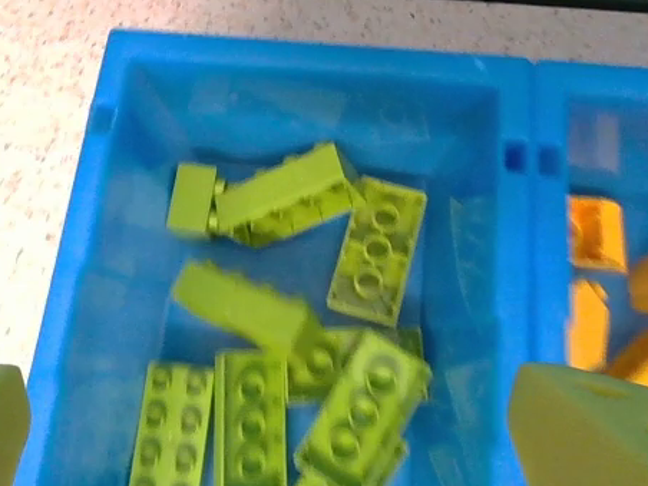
A string stretched from the blue bin at pixel (x=436, y=124) to the lime green brick at pixel (x=382, y=231) would measure 0.065 m.
End to end, the lime green brick at pixel (x=382, y=231) spans about 0.065 m.
The width of the lime green brick at pixel (x=382, y=231) is 0.033 m.
